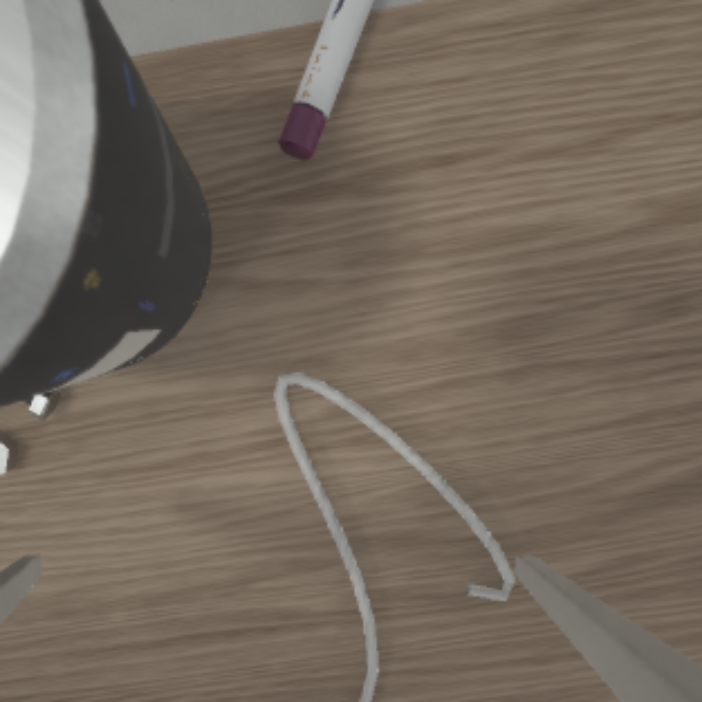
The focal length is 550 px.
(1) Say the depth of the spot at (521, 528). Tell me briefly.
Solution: From the viewpoint of this photo, the spot at (521, 528) is 6.9 in away.
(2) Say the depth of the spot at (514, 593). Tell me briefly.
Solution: From the viewpoint of this photo, the spot at (514, 593) is 6.9 in away.
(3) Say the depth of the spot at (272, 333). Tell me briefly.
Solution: From the viewpoint of this photo, the spot at (272, 333) is 6.3 in away.
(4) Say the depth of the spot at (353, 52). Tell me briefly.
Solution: From the viewpoint of this photo, the spot at (353, 52) is 6.1 in away.
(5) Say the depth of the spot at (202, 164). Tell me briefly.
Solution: From the viewpoint of this photo, the spot at (202, 164) is 6.1 in away.
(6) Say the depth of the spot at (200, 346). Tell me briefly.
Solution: From the viewpoint of this photo, the spot at (200, 346) is 6.2 in away.
